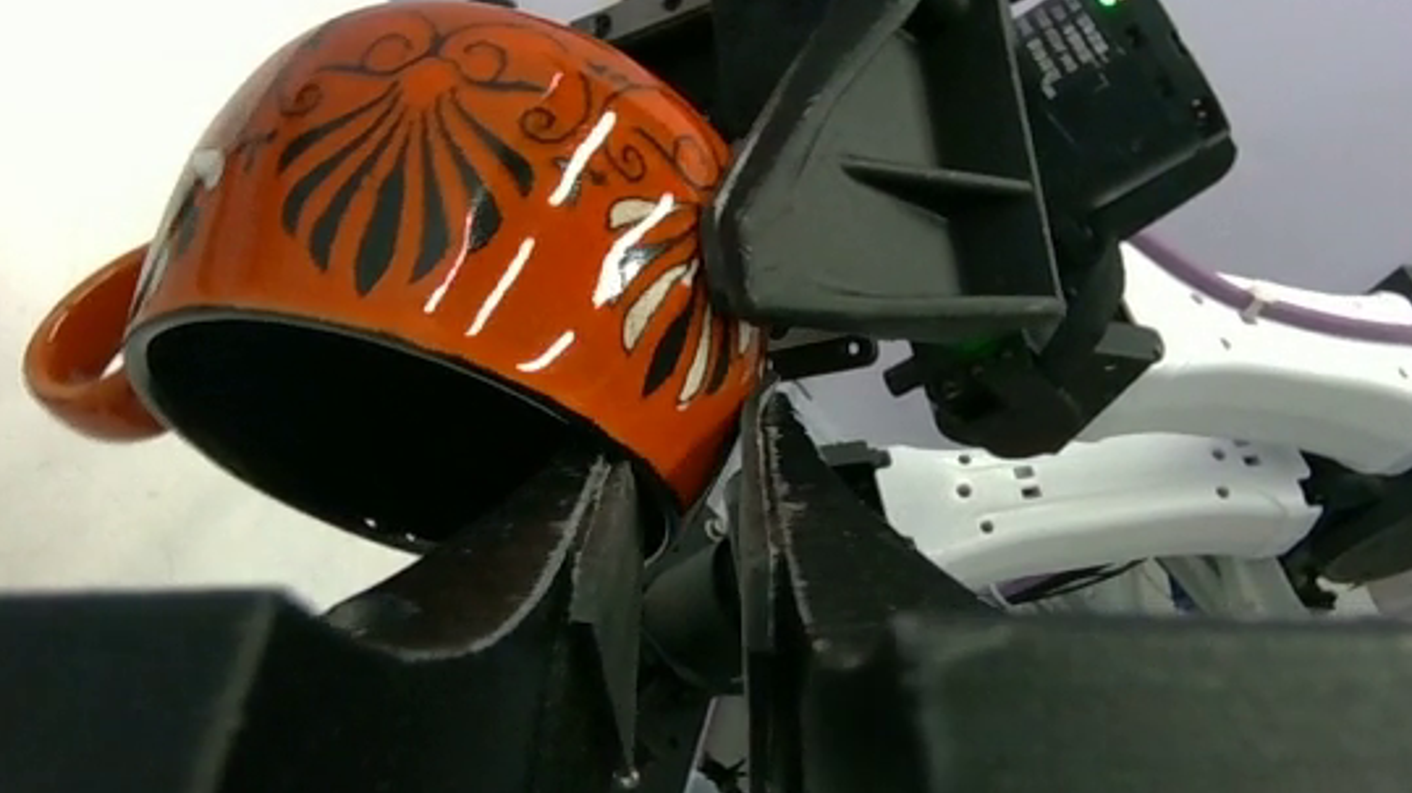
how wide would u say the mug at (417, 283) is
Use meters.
It measures about 0.075 m.

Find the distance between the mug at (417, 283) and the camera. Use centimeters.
I'd say 10.6 cm.

